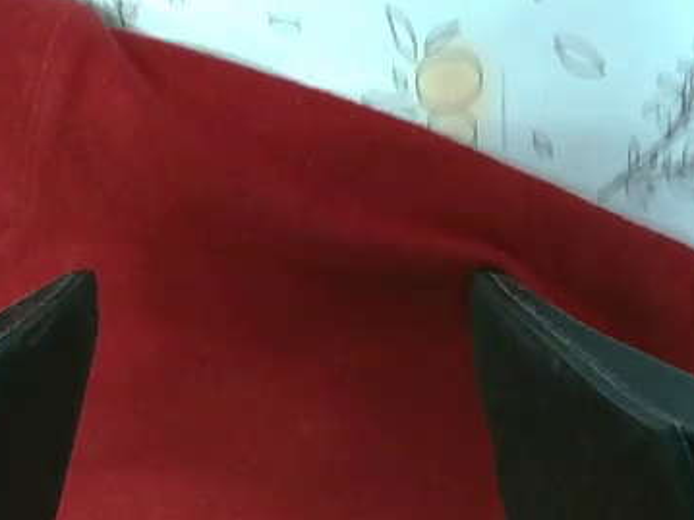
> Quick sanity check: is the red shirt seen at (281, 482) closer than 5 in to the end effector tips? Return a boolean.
True
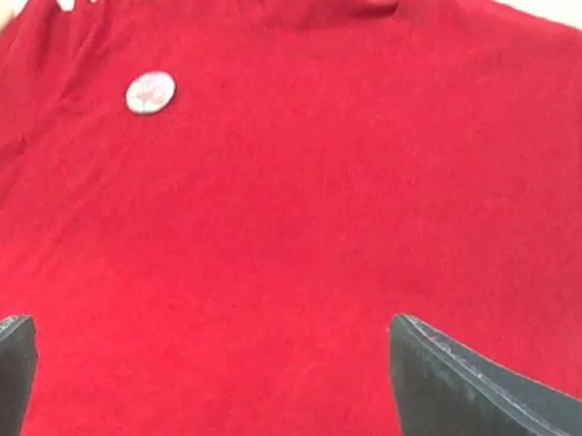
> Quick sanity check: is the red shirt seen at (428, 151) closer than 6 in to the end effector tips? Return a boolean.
False
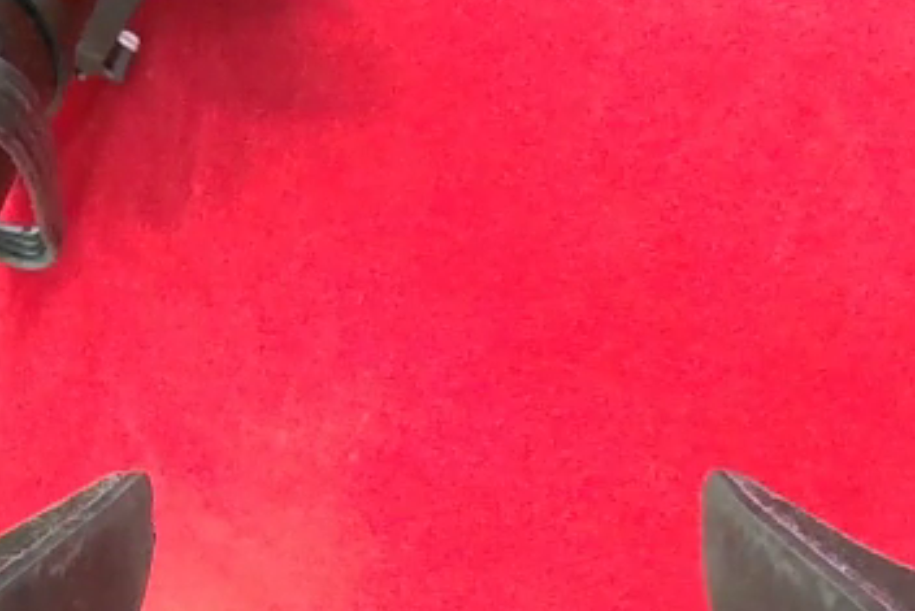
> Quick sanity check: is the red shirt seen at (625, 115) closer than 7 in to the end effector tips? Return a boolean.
True
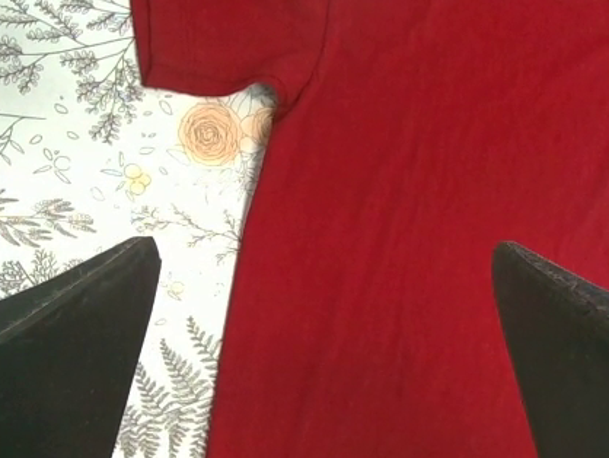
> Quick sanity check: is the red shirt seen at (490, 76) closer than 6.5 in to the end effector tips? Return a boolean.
False
